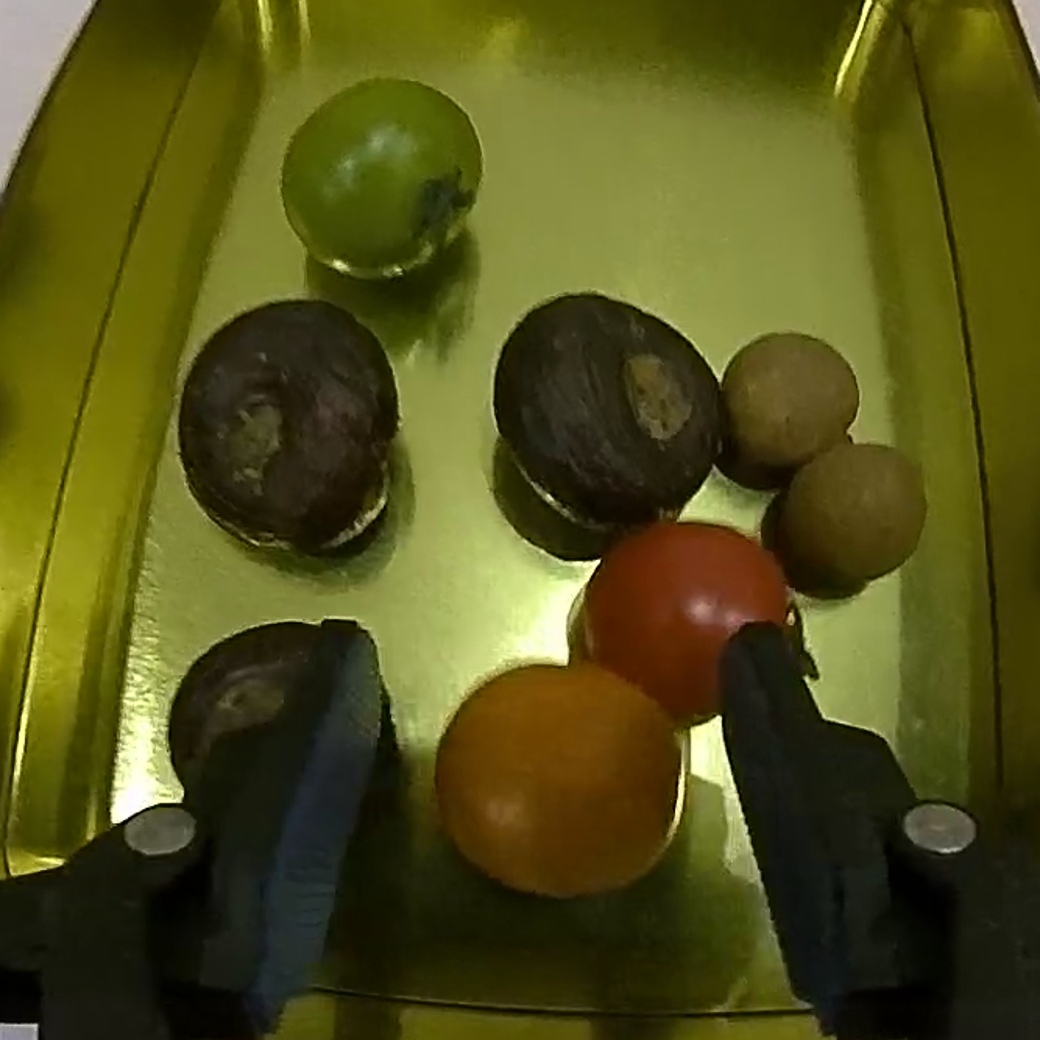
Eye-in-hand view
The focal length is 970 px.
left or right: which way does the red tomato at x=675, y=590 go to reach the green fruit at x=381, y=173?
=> left
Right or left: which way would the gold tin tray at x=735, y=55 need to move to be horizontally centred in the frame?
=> left
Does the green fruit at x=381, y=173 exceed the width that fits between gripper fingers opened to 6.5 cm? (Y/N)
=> N
